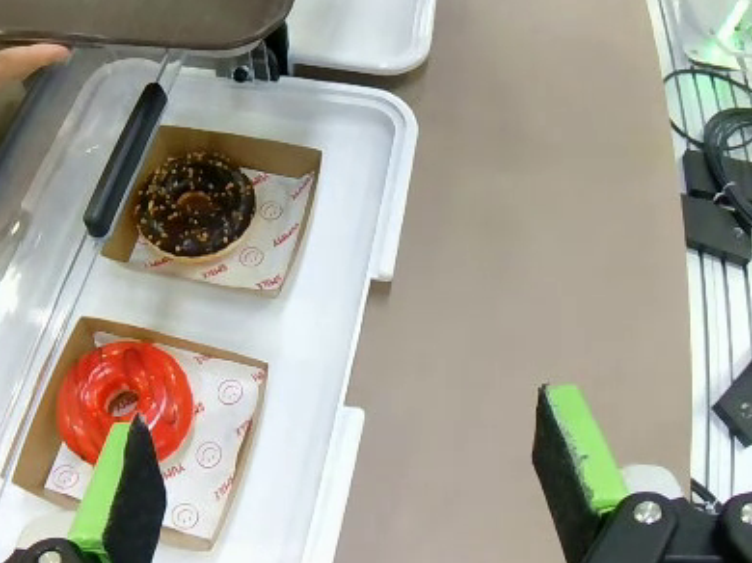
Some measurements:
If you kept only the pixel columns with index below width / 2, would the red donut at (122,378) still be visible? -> yes
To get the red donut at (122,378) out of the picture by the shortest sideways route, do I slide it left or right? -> left
